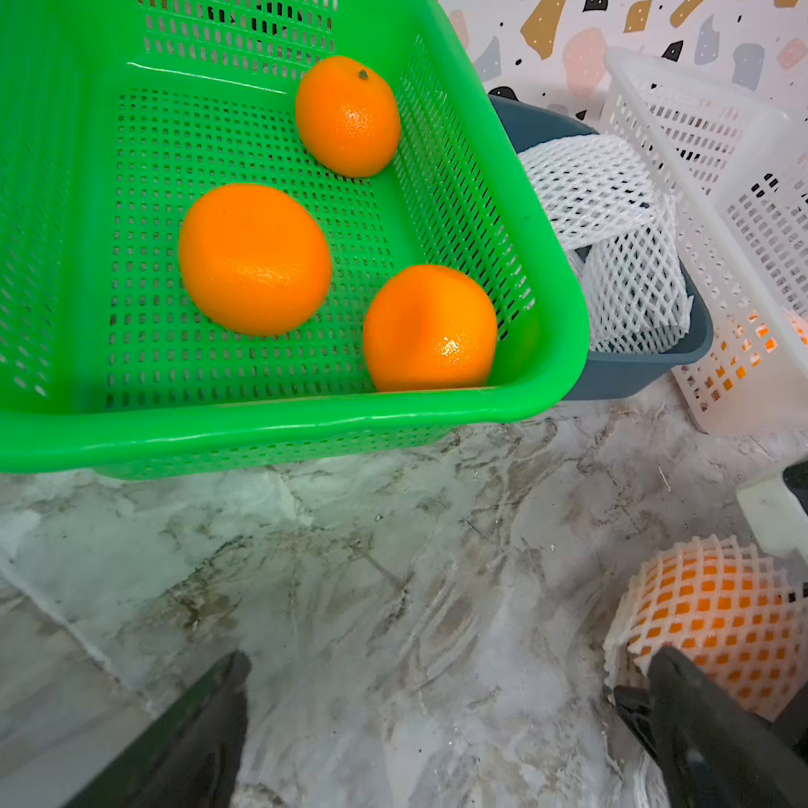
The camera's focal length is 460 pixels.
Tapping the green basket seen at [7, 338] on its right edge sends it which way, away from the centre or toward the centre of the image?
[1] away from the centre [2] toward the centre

[1] away from the centre

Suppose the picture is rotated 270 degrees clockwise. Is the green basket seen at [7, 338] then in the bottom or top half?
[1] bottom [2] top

[1] bottom

